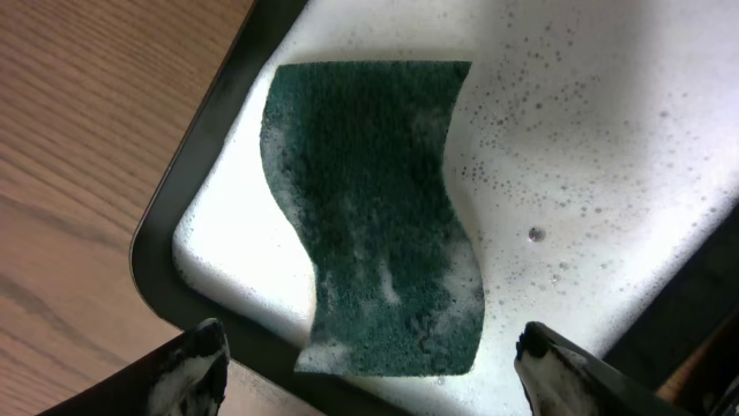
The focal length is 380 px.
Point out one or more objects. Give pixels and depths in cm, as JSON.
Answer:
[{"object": "foamy white dish", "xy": [601, 138], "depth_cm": 15.3}, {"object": "green sponge", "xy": [375, 220], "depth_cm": 14.8}]

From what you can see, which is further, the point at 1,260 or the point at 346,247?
the point at 1,260

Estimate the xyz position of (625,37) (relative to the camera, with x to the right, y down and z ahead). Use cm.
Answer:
(9.9, -6.7, 14.5)

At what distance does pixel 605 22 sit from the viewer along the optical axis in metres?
0.145

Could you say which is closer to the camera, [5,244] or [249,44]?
[249,44]

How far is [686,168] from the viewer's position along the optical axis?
0.153m

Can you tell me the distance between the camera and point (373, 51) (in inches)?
6.05

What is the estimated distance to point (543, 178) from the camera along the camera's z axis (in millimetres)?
158

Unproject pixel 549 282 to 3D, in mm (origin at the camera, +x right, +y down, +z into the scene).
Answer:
(79, 33, 167)

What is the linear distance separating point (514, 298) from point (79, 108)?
0.712ft

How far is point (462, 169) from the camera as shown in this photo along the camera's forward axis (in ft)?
0.528

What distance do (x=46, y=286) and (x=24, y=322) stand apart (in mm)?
26

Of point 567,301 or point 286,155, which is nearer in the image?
point 286,155

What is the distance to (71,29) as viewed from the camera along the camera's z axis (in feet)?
0.535

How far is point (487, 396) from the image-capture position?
0.180 meters

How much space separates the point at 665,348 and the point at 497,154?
0.119m

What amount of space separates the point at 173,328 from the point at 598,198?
0.690 ft

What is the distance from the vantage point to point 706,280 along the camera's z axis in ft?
0.531
